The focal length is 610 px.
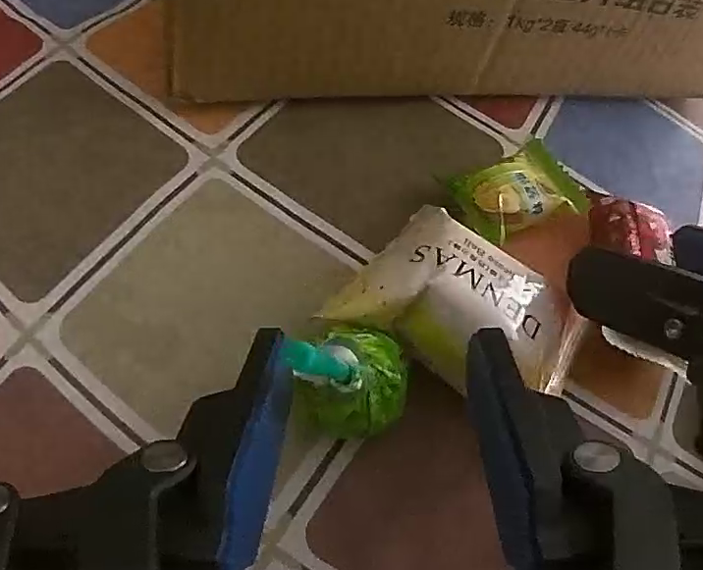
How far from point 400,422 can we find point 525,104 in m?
0.132

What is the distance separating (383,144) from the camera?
187 millimetres

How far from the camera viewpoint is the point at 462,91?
0.196 meters

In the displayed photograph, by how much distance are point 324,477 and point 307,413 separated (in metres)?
0.016

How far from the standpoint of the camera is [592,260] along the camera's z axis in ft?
0.448

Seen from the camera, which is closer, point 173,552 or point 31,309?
point 173,552

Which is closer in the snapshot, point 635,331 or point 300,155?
point 635,331

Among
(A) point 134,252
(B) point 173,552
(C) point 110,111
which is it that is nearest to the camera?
(B) point 173,552

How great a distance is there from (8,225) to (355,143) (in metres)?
0.108

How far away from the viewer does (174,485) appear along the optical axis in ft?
0.256

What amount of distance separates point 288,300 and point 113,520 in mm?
90

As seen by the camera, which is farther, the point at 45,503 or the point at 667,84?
the point at 667,84

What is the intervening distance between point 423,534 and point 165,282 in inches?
3.47

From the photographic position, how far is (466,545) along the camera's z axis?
13.1 centimetres

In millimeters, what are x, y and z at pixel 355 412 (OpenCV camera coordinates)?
(1, 27, 124)

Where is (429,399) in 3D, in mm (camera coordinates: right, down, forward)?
(19, 29, 147)

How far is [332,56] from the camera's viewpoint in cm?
16.8

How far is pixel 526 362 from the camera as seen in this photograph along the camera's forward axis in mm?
129

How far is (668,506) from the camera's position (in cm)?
6.8

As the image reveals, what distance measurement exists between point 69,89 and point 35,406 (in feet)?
0.345

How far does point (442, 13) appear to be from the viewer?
0.529ft

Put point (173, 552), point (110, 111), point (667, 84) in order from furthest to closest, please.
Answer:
point (667, 84) > point (110, 111) > point (173, 552)

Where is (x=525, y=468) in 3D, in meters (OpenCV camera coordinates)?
(0.024, 0.027, 0.082)
